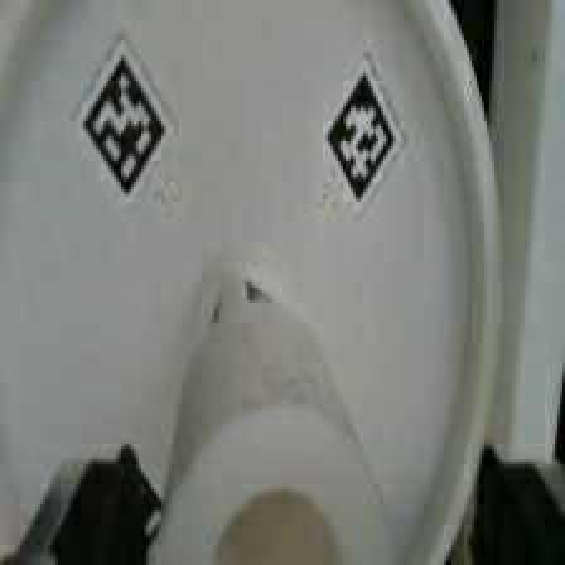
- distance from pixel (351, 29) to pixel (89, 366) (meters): 0.127
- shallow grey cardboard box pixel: not in the image
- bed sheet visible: no
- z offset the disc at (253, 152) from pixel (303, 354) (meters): 0.068
